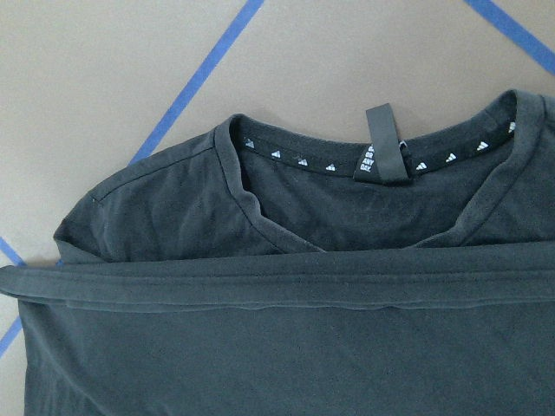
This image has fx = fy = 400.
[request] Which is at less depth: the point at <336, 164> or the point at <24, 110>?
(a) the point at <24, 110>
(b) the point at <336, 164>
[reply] b
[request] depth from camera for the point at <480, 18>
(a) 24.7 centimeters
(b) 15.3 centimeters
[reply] a
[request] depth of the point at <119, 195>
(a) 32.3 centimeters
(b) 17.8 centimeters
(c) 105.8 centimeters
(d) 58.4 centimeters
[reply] a
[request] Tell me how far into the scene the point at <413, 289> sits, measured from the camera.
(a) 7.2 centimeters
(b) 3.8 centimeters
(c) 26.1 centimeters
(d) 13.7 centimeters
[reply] c
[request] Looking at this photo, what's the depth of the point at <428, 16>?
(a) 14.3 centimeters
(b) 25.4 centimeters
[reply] b
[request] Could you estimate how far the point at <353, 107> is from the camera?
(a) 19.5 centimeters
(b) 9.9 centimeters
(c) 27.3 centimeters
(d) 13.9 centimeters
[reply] c
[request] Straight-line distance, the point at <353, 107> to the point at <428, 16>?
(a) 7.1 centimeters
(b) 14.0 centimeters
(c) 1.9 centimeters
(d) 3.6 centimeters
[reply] a
